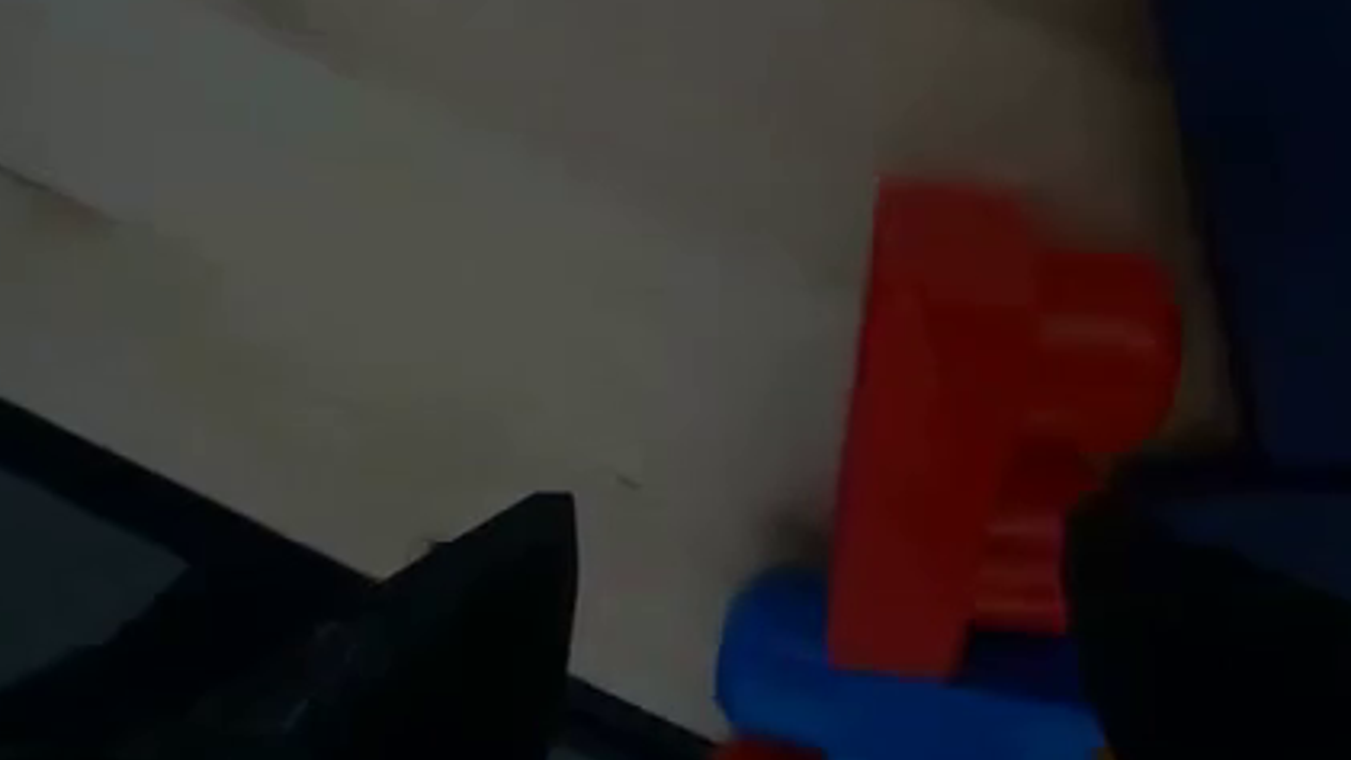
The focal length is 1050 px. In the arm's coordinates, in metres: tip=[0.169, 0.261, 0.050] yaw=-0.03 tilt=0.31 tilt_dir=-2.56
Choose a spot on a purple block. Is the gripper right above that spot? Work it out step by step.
Purple block: pixel (1301, 155)
Going straight down, the gripper lands at: (863, 405)
Offset right in the image ≈ 0.047 m
Offset up in the image ≈ 0.029 m
Image right, in the arm's axes = (cos(yaw), sin(yaw)) = (cos(-0.03), sin(-0.03)) = (1.000, -0.030)
Image up, in the arm's axes = (-sin(yaw), cos(yaw)) = (0.030, 1.000)
Move = offset right * image right + offset up * image up = 0.047 * (1.000, -0.030) + 0.029 * (0.030, 1.000) = (0.048, 0.028) m
Target = tip + move = (0.169, 0.261) + (0.048, 0.028) = (0.217, 0.289) m
Distance to move = sqrt(0.048^2 + 0.028^2) = 0.056 m
Lined up (within 0.02 m)? 0.056 >= 0.02, so no
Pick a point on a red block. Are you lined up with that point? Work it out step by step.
Red block: pixel (980, 466)
Going straight down, the gripper lands at: (863, 405)
Offset right in the image ≈ 0.015 m
Offset up in the image ≈ -0.007 m
Image right, in the arm's axes = (cos(yaw), sin(yaw)) = (cos(-0.03), sin(-0.03)) = (1.000, -0.030)
Image up, in the arm's axes = (-sin(yaw), cos(yaw)) = (0.030, 1.000)
Move = offset right * image right + offset up * image up = 0.015 * (1.000, -0.030) + (-0.007) * (0.030, 1.000) = (0.015, -0.007) m
Target = tip + move = (0.169, 0.261) + (0.015, -0.007) = (0.184, 0.254) m
Distance to move = sqrt(0.015^2 + (-0.007)^2) = 0.017 m
Lined up (within 0.02 m)? 0.017 < 0.02, so yes
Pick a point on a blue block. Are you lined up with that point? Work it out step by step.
Blue block: pixel (912, 732)
Going straight down, the gripper lands at: (863, 405)
Offset right in the image ≈ 0.012 m
Offset up in the image ≈ -0.058 m
Image right, in the arm's axes = (cos(yaw), sin(yaw)) = (cos(-0.03), sin(-0.03)) = (1.000, -0.030)
Image up, in the arm's axes = (-sin(yaw), cos(yaw)) = (0.030, 1.000)
Move = offset right * image right + offset up * image up = 0.012 * (1.000, -0.030) + (-0.058) * (0.030, 1.000) = (0.010, -0.058) m
Target = tip + move = (0.169, 0.261) + (0.010, -0.058) = (0.179, 0.203) m
Distance to move = sqrt(0.010^2 + (-0.058)^2) = 0.059 m
Lined up (within 0.02 m)? 0.059 >= 0.02, so no
